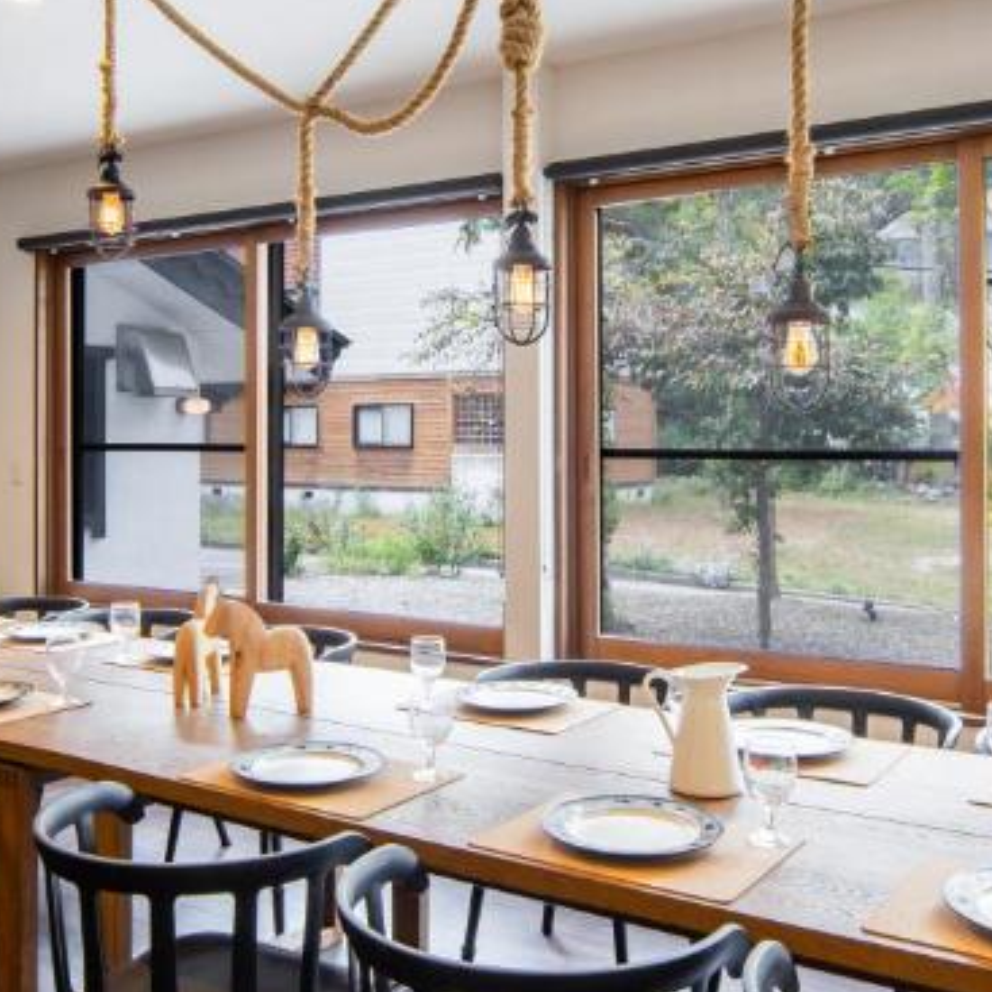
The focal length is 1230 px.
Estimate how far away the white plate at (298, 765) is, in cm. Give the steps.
Edges: (234, 773), (380, 763)
True span ~ 27.1 cm
Span in the image = sqrt((380 - 234)**2 + (773 - 763)**2) = 146 px
Distance from the camera = focal length * true span / span in the image = 1230 * 27.1 / 146 = 228.3 cm
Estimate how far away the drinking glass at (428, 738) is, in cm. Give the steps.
Edges: (418, 694), (434, 774)
True span ~ 14.6 cm
Span in the image = sqrt((434 - 418)**2 + (774 - 694)**2) = 82 px
Distance from the camera = focal length * true span / span in the image = 1230 * 14.6 / 82 = 219.0 cm
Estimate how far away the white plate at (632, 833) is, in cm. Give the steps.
Edges: (541, 829), (723, 829)
True span ~ 28.6 cm
Span in the image = 723 - 541 = 182 px
Distance from the camera = focal length * true span / span in the image = 1230 * 28.6 / 182 = 193.3 cm
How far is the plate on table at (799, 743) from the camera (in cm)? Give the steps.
Edges: (733, 728), (848, 748)
True span ~ 23.1 cm
Span in the image = sqrt((848 - 733)**2 + (748 - 728)**2) = 117 px
Distance from the camera = focal length * true span / span in the image = 1230 * 23.1 / 117 = 242.8 cm
